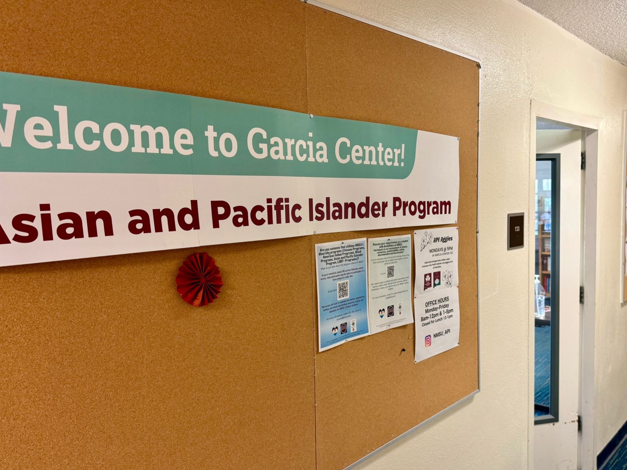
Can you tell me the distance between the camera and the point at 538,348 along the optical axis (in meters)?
4.53

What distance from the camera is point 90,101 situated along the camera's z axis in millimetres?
747

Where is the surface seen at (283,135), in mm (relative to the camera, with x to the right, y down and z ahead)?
(-73, -248, 1008)

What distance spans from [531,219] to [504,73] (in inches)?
27.9

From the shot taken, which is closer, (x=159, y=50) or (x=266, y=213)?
(x=159, y=50)

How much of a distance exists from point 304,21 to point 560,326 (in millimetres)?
2610

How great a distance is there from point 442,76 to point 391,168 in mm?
450

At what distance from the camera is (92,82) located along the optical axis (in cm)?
76

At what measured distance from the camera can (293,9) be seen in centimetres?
103

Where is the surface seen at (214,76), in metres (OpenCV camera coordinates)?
(-0.22, -0.36, 0.91)

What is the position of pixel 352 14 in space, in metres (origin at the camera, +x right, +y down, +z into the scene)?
(0.11, -0.64, 1.16)

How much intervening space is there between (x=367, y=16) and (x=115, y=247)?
3.20ft

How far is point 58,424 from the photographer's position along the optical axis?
0.77m

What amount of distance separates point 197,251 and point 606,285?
2790mm

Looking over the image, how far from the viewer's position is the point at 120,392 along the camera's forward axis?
2.71ft

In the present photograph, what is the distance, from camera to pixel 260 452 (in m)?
1.04

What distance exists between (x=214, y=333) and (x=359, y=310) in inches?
18.2

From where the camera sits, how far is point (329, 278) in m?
1.15

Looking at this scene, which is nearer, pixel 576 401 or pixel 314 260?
pixel 314 260

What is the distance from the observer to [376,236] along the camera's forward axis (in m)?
1.25

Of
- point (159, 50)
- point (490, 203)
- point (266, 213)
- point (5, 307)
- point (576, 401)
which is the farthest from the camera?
point (576, 401)

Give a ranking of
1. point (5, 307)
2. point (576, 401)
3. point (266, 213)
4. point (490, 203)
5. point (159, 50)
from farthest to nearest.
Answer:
point (576, 401) → point (490, 203) → point (266, 213) → point (159, 50) → point (5, 307)
